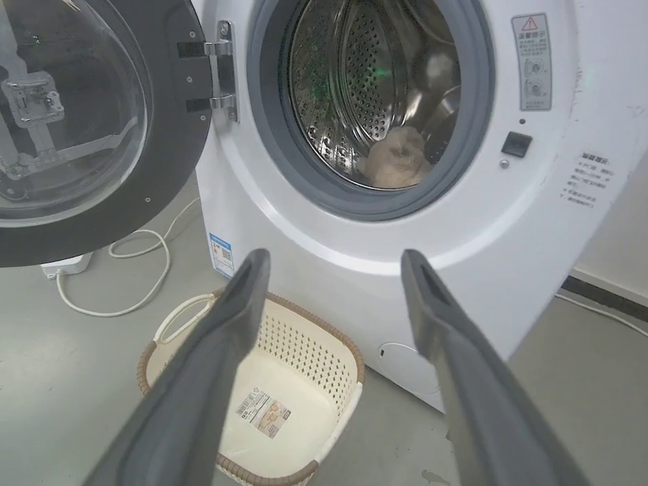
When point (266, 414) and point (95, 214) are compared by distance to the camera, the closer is point (95, 214).
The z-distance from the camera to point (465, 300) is 42.3 cm.
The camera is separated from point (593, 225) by 30.1 cm.
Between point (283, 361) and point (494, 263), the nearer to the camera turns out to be point (494, 263).
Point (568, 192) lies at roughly 30.1 cm from the camera.
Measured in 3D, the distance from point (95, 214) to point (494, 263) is 53.7 cm.
